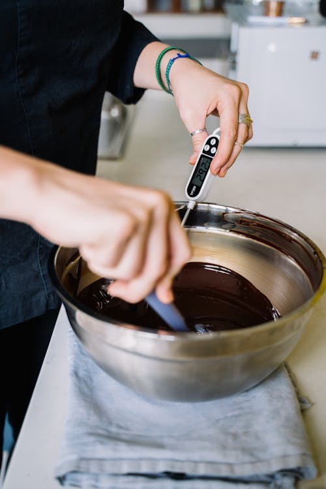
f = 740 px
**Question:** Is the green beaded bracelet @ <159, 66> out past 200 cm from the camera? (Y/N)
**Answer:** N

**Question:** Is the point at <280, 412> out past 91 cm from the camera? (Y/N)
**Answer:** N

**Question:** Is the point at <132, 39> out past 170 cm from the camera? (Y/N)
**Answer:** N

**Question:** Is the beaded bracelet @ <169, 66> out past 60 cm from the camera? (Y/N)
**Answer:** Y

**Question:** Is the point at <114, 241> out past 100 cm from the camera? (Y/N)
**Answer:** N

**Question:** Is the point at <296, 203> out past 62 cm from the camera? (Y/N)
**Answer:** Y

